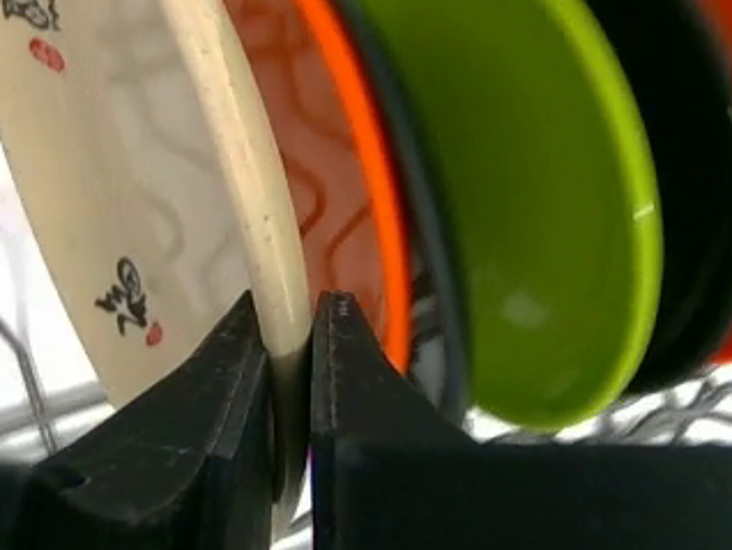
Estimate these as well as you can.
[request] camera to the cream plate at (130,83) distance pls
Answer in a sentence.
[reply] The cream plate at (130,83) is at a depth of 180 mm.
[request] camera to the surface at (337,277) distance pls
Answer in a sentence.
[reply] The surface at (337,277) is at a depth of 198 mm.
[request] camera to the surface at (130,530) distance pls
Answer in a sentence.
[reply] The surface at (130,530) is at a depth of 46 mm.
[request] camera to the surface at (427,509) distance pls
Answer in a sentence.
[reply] The surface at (427,509) is at a depth of 34 mm.
